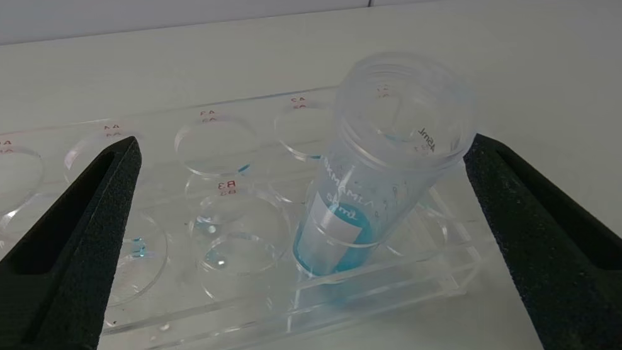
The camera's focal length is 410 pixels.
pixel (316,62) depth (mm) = 315
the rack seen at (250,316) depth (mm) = 184
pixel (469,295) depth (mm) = 208
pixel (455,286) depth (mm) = 209
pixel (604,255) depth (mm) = 84
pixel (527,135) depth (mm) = 290
